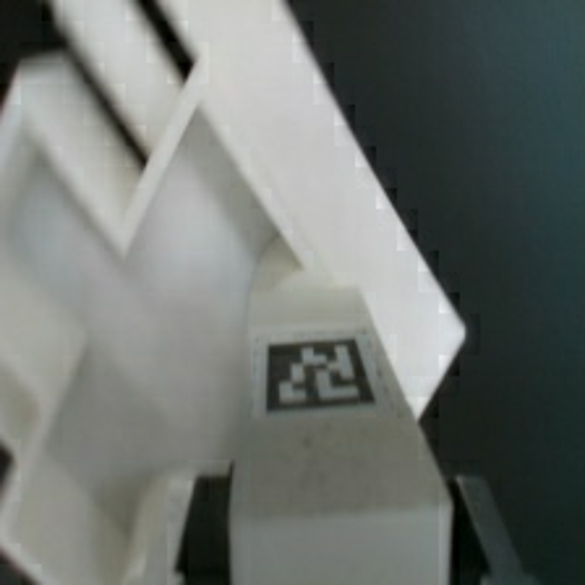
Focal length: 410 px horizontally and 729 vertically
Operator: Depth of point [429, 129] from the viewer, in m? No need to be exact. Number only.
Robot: 0.15
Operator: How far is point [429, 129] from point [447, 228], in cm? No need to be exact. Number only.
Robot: 2
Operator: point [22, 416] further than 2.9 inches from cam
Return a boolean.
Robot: true
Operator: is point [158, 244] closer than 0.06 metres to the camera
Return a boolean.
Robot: false
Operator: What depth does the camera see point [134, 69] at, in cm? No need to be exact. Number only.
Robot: 12
